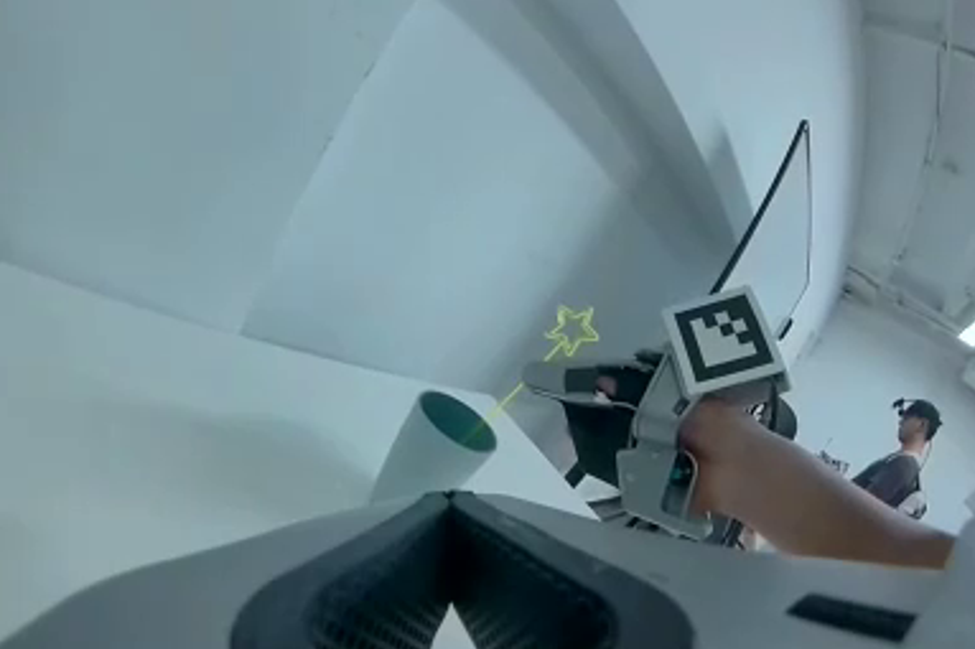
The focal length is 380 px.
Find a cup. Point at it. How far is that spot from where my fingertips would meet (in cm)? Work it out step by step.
Where the fingertips would meet: at (467, 486), depth: about 11.0 cm
Cup: at (436, 446), depth: about 29.0 cm
Ahead = object depth - fingertip depth = 29.0 - 11.0 = 18.0 cm
Right of the fingertips: about -1.2 cm
Down from the fingertips: about 5.4 cm
Distance = sqrt(ahead^2 + right^2 + down^2) = sqrt(18.0^2 + (-1.2)^2 + 5.4^2) = 18.8 cm
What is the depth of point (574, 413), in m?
0.300
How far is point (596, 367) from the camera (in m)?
0.268
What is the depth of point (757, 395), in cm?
20.7
